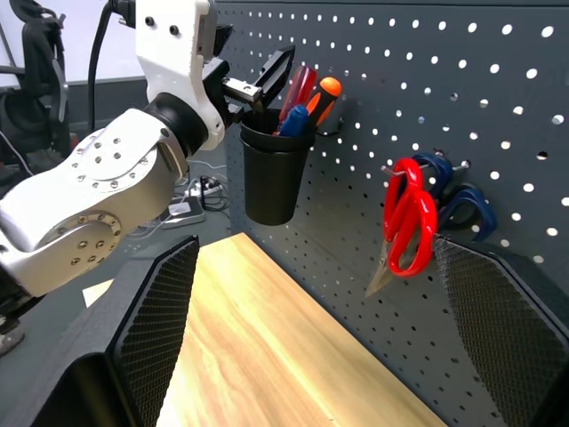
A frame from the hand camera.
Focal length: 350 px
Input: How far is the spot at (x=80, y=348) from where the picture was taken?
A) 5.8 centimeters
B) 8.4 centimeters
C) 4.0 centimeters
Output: A
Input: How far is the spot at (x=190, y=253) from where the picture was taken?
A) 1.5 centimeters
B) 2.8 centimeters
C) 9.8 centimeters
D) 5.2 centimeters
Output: C
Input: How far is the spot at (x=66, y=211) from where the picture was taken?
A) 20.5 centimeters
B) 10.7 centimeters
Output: A
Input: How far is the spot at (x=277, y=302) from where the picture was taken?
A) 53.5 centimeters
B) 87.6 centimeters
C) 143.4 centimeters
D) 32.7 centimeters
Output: A
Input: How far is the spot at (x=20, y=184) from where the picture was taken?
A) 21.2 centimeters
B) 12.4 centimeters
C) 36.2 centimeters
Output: A
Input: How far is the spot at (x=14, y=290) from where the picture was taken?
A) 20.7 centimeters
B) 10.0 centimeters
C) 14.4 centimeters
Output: A
